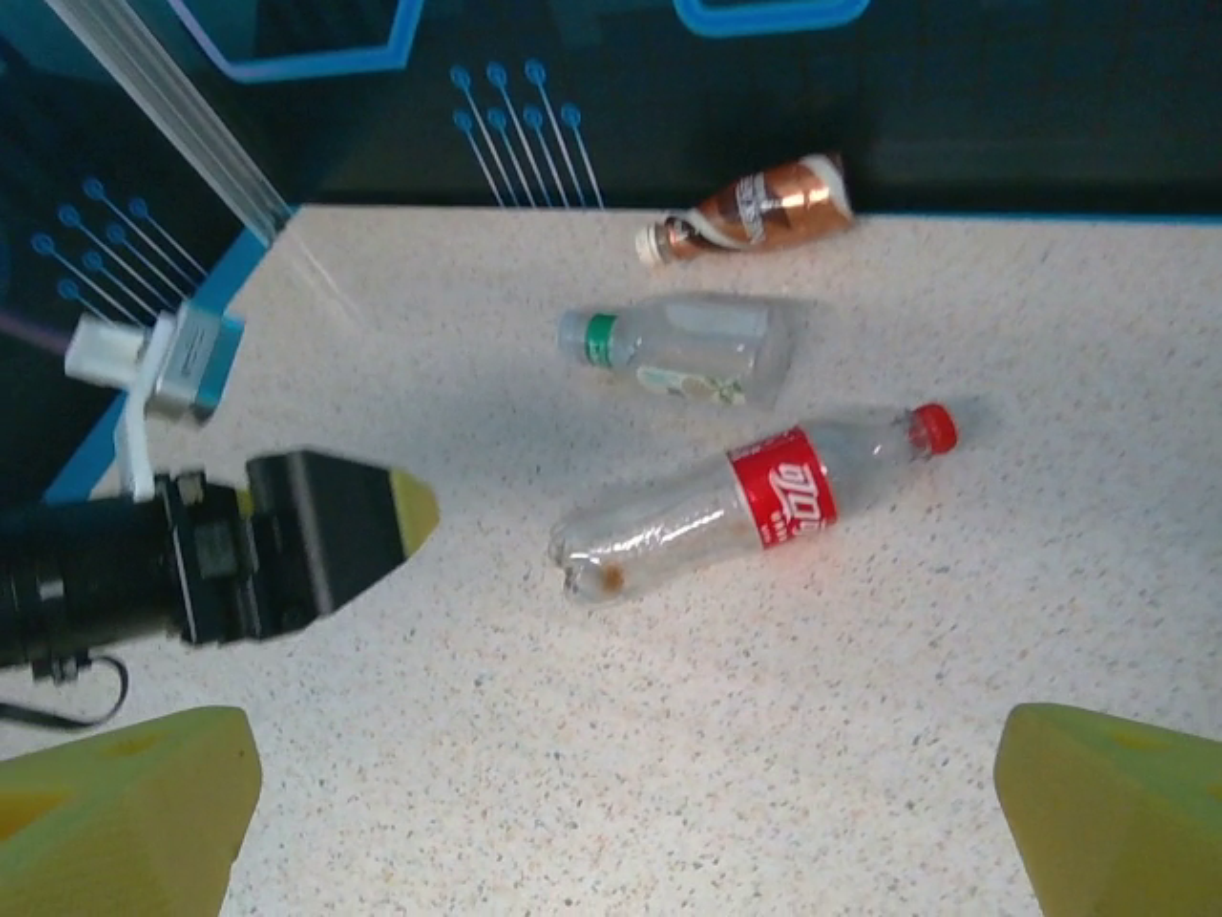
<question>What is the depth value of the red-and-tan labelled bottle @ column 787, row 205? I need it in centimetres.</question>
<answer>53.7cm</answer>
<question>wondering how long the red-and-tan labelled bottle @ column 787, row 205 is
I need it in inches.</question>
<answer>6.4in</answer>
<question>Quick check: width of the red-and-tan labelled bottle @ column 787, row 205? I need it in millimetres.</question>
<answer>49mm</answer>
